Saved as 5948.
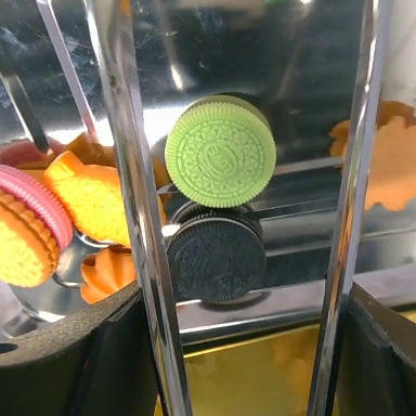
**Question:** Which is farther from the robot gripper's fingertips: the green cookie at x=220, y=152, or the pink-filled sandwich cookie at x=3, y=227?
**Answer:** pink-filled sandwich cookie

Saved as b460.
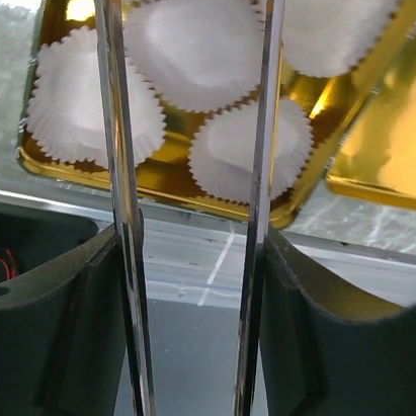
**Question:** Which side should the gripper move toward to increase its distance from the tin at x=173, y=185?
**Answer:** right

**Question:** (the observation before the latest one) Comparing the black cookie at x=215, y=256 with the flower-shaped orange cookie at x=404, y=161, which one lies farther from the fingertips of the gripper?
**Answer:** flower-shaped orange cookie

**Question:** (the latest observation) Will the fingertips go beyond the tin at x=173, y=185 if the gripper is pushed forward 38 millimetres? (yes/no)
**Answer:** No

